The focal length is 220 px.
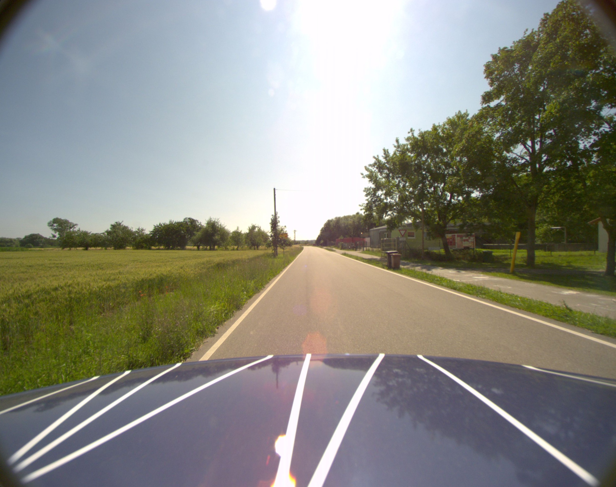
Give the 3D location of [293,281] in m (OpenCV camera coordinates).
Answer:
(-0.71, 1.63, 9.83)

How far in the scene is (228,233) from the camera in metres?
54.3

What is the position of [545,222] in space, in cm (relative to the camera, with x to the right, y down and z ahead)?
(3753, -370, 3438)

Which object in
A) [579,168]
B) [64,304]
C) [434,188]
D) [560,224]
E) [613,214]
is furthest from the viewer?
[560,224]

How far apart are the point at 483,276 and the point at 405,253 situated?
12.1 metres

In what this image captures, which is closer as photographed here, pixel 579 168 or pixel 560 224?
pixel 579 168

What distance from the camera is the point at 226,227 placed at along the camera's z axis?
186 ft

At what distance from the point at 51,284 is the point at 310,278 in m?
8.86

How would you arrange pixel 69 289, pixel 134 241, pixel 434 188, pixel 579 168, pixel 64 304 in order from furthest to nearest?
pixel 134 241
pixel 434 188
pixel 579 168
pixel 69 289
pixel 64 304

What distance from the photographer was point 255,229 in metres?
66.4

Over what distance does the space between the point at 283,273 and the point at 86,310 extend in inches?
343

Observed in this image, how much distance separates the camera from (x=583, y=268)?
15.0 m

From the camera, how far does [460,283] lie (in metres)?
8.67

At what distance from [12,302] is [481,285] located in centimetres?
1279

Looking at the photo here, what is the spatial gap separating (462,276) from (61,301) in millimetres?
13573

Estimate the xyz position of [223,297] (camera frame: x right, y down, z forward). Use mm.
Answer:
(-2145, 1276, 5415)

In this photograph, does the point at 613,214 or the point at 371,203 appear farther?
the point at 371,203

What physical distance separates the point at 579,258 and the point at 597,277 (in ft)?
38.0

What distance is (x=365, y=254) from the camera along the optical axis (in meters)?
28.4

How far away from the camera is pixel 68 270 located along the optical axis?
11.8 metres

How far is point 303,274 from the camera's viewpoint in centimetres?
1219

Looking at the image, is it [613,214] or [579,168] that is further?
[579,168]

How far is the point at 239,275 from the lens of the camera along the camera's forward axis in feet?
24.7
